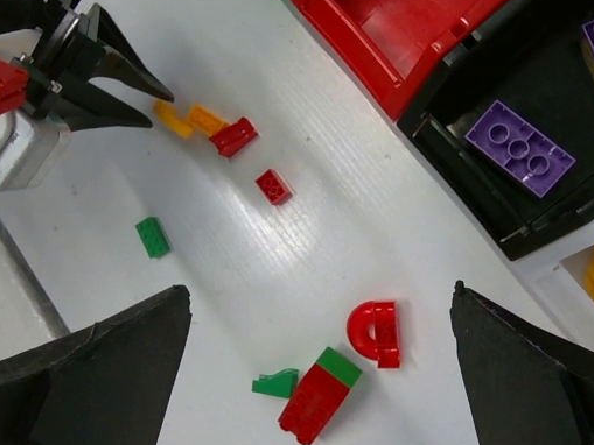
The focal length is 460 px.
> Of the red bin at <349, 22> and the small red lego at <273, 185>, which has the smaller depth?
red bin
> The small green wedge at <275, 383>: how much farther than the black bin at <502, 214>? In centimeters, please.
7.7
> Depth to the red arch at <375, 331>, please. In centimeters, please.
32.2
> What depth does the camera see the spot at <580, 188> at? In centimeters, please.
27.7
> Tell me how far into the scene the spot at <231, 174> sits, measured from the camera. In centimeters, please.
37.9
> In the actual world, the spot at <231, 174> is how far from the red arch at <375, 331>? In centimeters, please.
16.9
> what depth is the spot at <219, 140> at
In centimeters, please.
36.6
